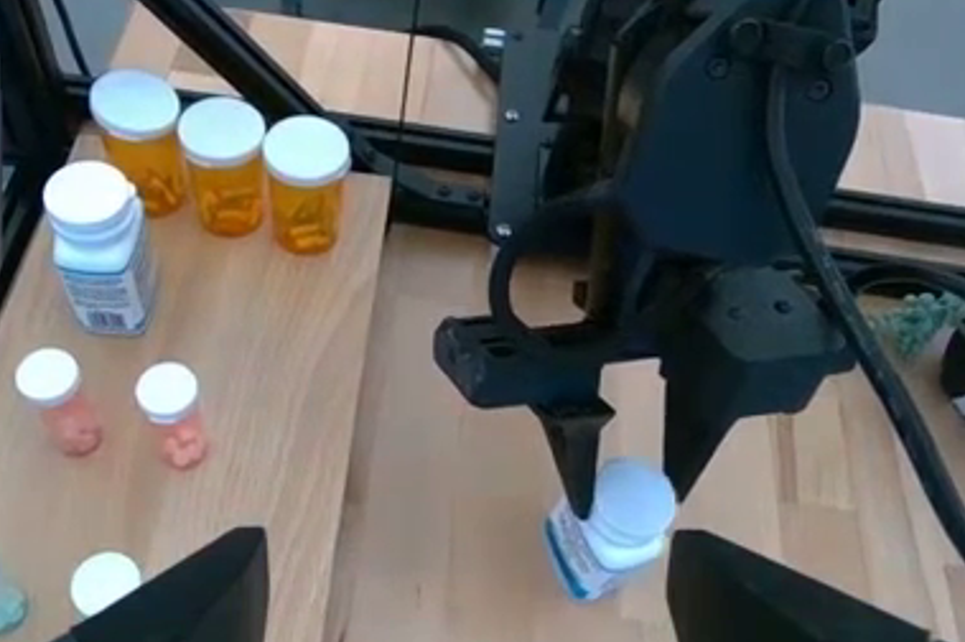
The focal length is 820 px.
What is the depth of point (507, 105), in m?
0.572
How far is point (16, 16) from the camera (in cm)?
45.4
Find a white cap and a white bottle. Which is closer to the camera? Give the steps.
White cap: at (222, 123), depth ≈ 43.1 cm
White bottle: at (602, 549), depth ≈ 37.9 cm
Comparison: 37.9 < 43.1
Closer to the camera: white bottle
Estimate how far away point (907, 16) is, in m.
2.176
